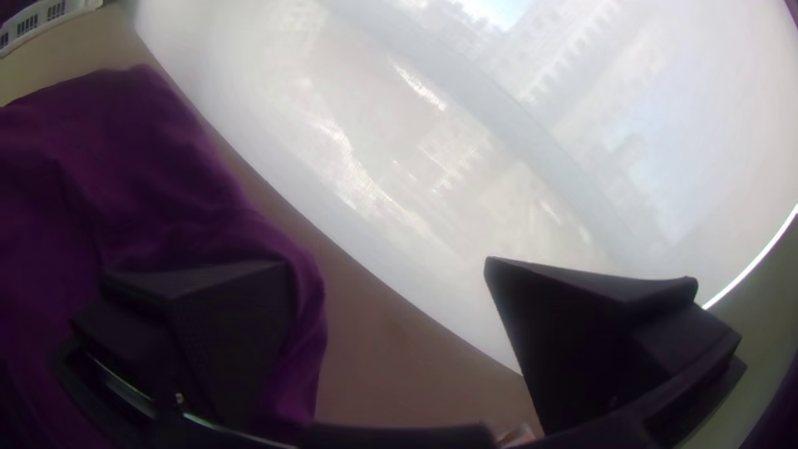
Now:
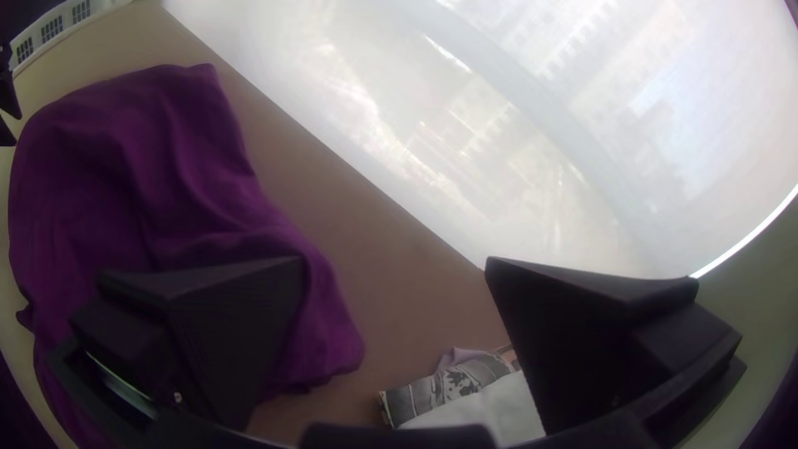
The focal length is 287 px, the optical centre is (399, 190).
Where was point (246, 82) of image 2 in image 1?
[191, 108]
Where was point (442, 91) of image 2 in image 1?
[422, 128]
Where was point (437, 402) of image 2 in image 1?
out of view
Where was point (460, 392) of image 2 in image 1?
out of view
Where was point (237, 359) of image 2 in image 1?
on the gripper
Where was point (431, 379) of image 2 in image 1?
out of view
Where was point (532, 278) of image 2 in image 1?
on the gripper
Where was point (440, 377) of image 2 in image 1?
out of view
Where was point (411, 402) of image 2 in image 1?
out of view
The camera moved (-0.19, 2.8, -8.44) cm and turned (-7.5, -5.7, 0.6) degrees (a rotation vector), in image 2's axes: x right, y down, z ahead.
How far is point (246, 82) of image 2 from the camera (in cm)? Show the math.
Same point in image 1: (191, 108)
Lens distortion: too large to triangulate
Estimated depth ≈ 39.0 cm
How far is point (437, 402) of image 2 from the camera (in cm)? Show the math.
Same point in image 1: out of view, so can't triangulate
Estimated depth ≈ 22.0 cm
